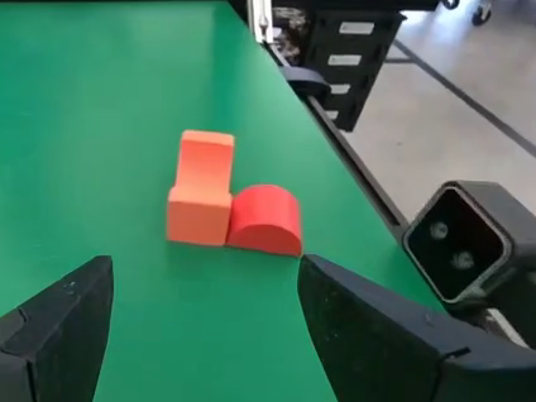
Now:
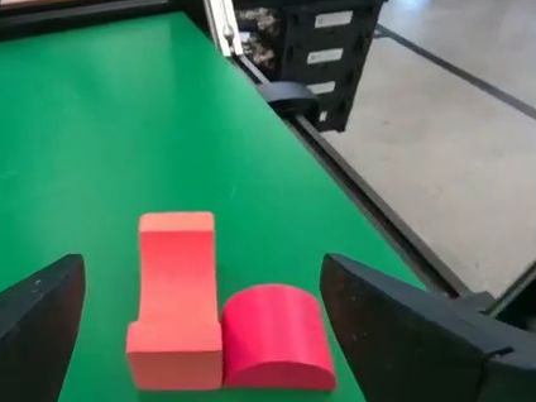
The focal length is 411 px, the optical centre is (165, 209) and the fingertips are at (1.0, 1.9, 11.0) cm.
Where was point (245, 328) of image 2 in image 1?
[246, 207]
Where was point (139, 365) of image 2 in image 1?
[173, 214]
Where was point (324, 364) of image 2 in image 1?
[296, 232]
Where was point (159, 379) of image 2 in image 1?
[184, 232]
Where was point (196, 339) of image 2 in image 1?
[214, 199]
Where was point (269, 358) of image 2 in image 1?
[260, 222]
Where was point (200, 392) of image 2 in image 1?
[210, 247]
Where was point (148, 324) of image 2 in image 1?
[183, 187]
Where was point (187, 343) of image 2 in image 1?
[208, 200]
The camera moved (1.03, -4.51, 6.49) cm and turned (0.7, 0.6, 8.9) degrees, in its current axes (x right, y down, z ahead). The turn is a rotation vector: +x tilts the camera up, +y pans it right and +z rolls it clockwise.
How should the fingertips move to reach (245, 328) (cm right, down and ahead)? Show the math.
In image 1: (246, 207)
Lens distortion: small
With the camera's turn undone = (246, 207) rotated by (-0.7, -0.6, -8.9) degrees = (241, 200)
Disparity in y = 200 - 328 = -128 px
Pixels from centre = 200 - 209 = -9 px
Depth = (focal length × move down - pixels from centre × move ahead) / disparity = (411 × (-4.51) - (-9) × 6.49) / (-128) = (-1853.61 - (-58.41)) / (-128) = -1795.2 / (-128) = 14.0 cm
Right of the camera = (x - centre x) × depth / focal length = (245 - 165) × 14.0 / 411 = 2.7 cm
Down from the camera = (y - centre y) × depth / focal length = (328 - 209) × 14.0 / 411 = 4.1 cm
Offset = (right, down, depth) - fingertips = (2.7, 4.1, 14.0) - (1.0, 1.9, 11.0) = (1.7, 2.2, 3.0) cm
Between the fingers? no
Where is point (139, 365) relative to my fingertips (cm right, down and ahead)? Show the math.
In image 1: (173, 214)
Lens distortion: small
With the camera's turn undone = (173, 214) rotated by (-0.7, -0.6, -8.9) degrees = (170, 218)
Disparity in y = 218 - 365 = -147 px
Pixels from centre = 218 - 209 = 9 px
Depth = (focal length × move down - pixels from centre × move ahead) / disparity = (411 × (-4.51) - 9 × 6.49) / (-147) = (-1853.61 - 58.41) / (-147) = -1912.02 / (-147) = 13.0 cm
Right of the camera = (x - centre x) × depth / focal length = (139 - 165) × 13.0 / 411 = -0.8 cm
Down from the camera = (y - centre y) × depth / focal length = (365 - 209) × 13.0 / 411 = 4.9 cm
Offset = (right, down, depth) - fingertips = (-0.8, 4.9, 13.0) - (1.0, 1.9, 11.0) = (-1.8, 3.0, 2.0) cm
Between the fingers? no
